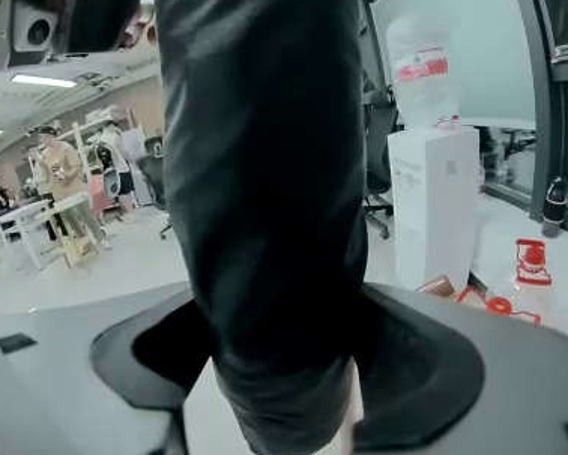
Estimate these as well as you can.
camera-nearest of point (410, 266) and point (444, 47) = point (444, 47)
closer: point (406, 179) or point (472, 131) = point (472, 131)
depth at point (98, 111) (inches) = 129.4
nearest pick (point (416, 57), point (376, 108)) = point (416, 57)
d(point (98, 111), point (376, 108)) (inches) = 191.8
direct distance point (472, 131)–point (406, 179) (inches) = 13.4
